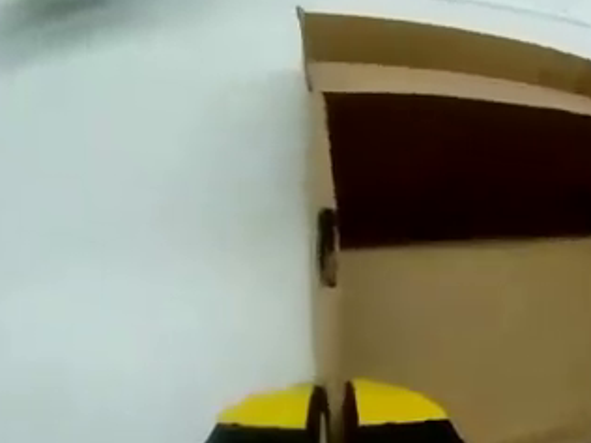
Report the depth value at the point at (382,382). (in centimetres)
16.9 cm or so.

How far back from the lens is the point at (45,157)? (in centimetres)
Roughly 26.4 cm.

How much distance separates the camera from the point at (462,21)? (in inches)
15.2 in, roughly.

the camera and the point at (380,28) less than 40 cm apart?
yes

